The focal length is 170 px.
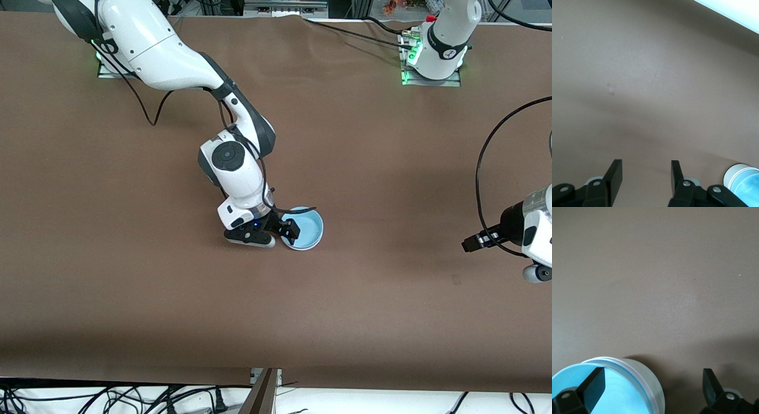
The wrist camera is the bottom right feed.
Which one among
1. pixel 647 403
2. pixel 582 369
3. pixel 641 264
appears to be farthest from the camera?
pixel 641 264

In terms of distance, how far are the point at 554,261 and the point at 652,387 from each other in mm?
267

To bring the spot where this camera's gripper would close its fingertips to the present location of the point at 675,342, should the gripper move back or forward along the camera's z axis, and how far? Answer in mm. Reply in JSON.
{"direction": "forward", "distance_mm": 36}

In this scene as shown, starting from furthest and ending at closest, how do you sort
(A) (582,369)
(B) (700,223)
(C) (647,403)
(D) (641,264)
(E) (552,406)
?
(D) (641,264), (B) (700,223), (A) (582,369), (C) (647,403), (E) (552,406)

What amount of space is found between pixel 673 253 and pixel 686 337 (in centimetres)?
10.6

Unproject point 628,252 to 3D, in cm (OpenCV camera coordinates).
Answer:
(-3.8, -8.2, 23.8)

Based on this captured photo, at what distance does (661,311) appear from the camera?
0.21 metres

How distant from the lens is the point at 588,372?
17.9cm

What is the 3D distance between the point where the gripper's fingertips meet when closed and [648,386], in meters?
0.01

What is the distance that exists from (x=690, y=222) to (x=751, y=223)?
0.07m

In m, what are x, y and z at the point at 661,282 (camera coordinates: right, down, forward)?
(0.008, -0.036, 0.214)

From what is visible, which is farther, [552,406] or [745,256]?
[745,256]

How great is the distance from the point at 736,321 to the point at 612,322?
0.527 ft

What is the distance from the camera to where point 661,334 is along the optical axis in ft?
0.68

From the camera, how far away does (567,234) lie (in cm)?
29.0

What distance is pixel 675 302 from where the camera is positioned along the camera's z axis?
8.04 inches

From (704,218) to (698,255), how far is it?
1.83 inches

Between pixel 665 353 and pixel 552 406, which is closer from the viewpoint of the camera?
pixel 552 406

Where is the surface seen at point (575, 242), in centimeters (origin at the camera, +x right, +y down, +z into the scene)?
(-13.1, -11.2, 28.1)

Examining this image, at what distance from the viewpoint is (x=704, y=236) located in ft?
0.65

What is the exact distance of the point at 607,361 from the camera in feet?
0.57

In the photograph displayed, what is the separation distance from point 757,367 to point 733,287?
8.7 centimetres

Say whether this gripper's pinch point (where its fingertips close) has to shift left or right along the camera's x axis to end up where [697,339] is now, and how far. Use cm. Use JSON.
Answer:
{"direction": "right", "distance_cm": 4.8}

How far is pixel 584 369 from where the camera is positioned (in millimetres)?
174

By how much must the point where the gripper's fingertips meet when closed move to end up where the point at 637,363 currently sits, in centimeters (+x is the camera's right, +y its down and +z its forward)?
(-2.1, 0.3, 3.7)

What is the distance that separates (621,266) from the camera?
0.788 feet

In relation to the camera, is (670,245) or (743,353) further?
(670,245)
